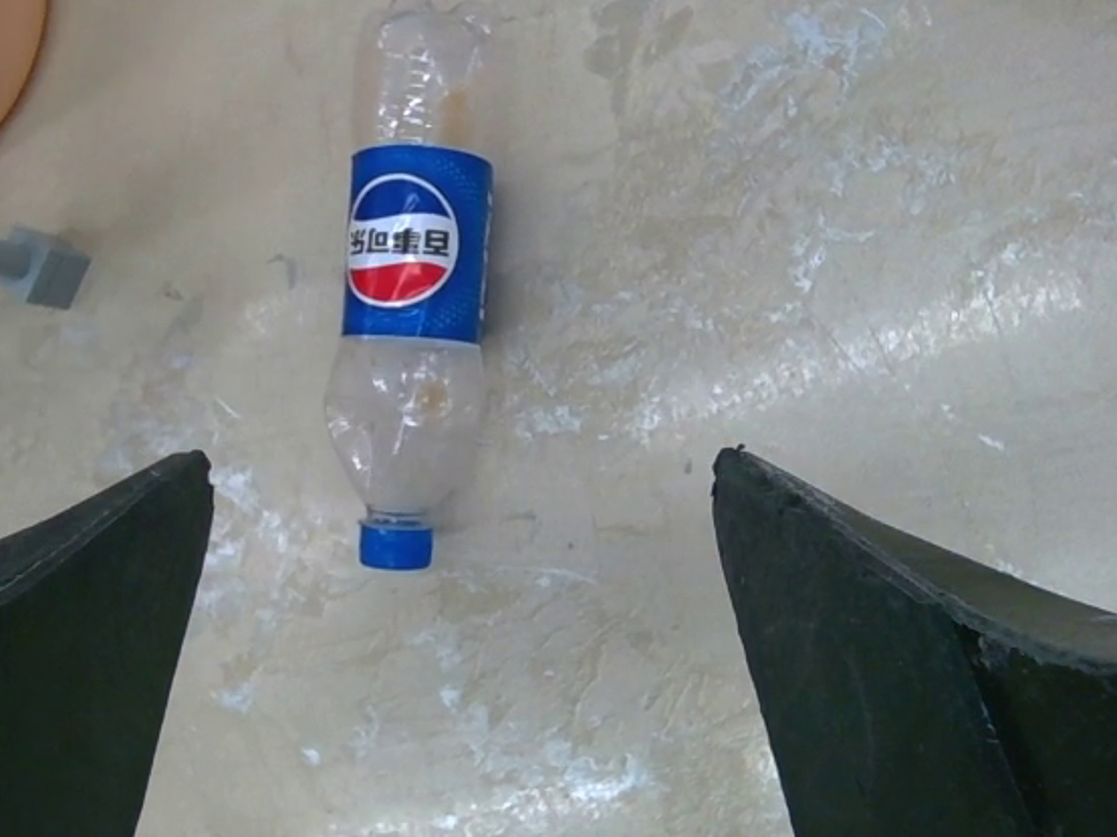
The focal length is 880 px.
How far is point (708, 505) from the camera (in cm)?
35.1
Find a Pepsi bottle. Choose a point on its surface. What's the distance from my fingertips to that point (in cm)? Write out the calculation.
Where the fingertips would meet: at (452, 520), depth ≈ 14.8 cm
Pepsi bottle: at (402, 404), depth ≈ 34.8 cm
Ahead = object depth - fingertip depth = 34.8 - 14.8 = 20.0 cm
Right of the fingertips ≈ -2.3 cm
Down from the fingertips ≈ -1.1 cm
Total distance = √(ahead² + right² + down²) = √(20.0² + (-2.3)² + (-1.1)²) = 20.2 cm
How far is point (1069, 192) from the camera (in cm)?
31.4
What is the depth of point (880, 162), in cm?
33.8
